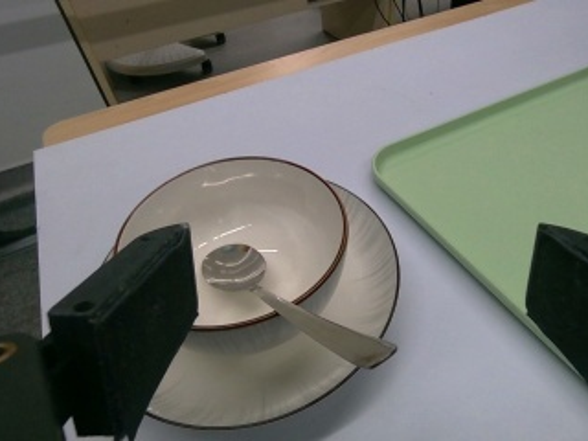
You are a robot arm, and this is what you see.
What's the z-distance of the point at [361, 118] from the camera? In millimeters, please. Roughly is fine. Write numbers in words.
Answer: three hundred ninety-six millimetres
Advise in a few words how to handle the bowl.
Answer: Grip the rim gently; keep it level
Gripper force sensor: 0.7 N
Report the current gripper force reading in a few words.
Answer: 0.7 N
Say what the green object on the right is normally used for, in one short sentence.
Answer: It is normally used for carrying or serving food and dishes.
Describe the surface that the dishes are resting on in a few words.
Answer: A table with a pale, whitish top
